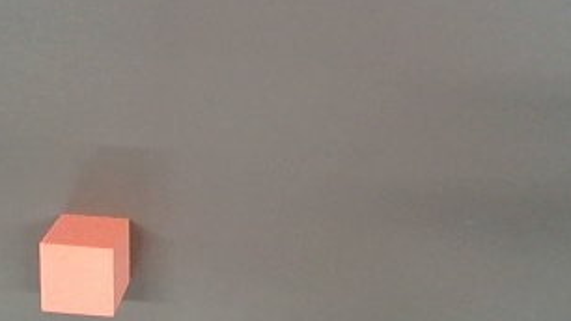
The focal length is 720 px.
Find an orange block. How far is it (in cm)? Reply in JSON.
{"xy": [83, 249], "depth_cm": 57.7}
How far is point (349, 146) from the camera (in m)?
0.603
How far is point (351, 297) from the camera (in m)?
0.646
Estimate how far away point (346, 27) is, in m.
0.574
